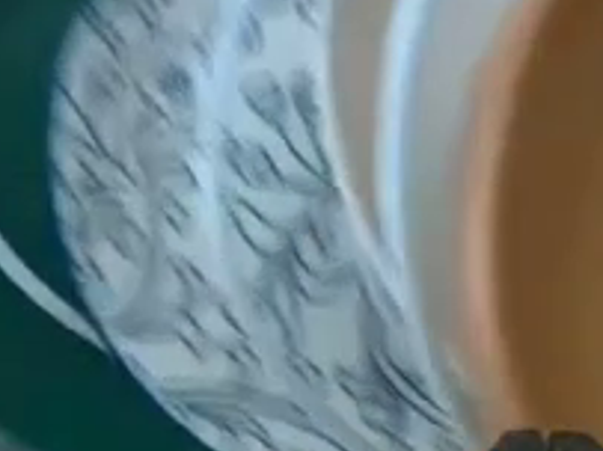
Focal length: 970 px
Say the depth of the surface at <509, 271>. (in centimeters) 16.2 centimeters
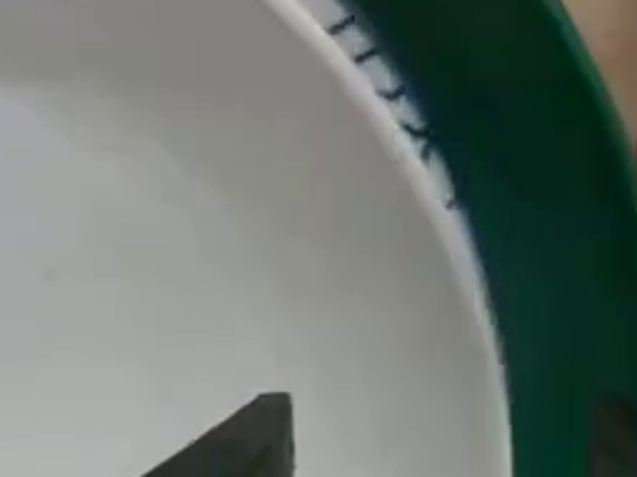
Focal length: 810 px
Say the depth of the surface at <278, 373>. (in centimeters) 13.5 centimeters
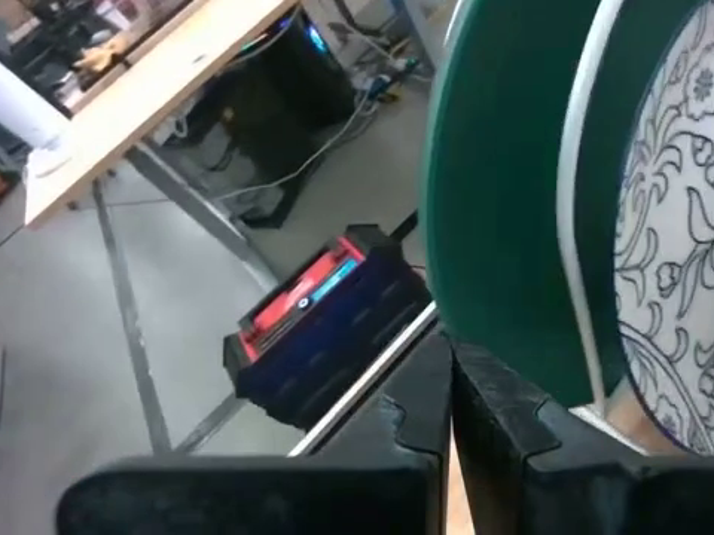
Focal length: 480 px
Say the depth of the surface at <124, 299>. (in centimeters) 264.8 centimeters
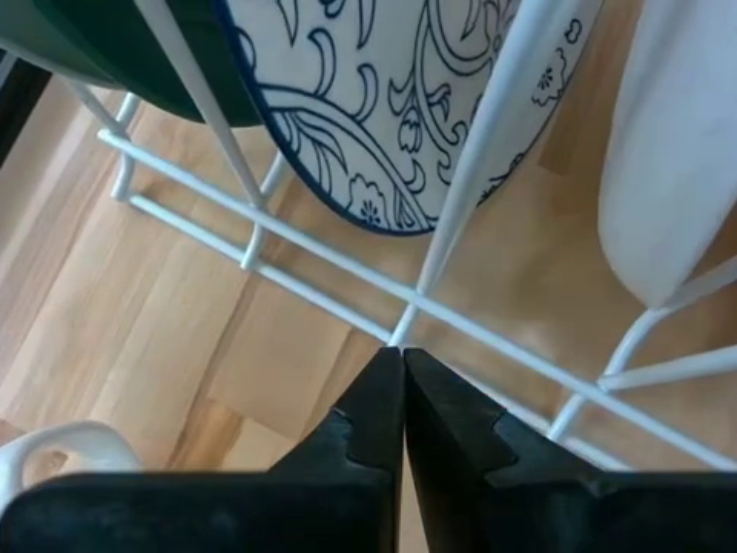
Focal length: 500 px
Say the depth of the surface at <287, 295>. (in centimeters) 21.1 centimeters
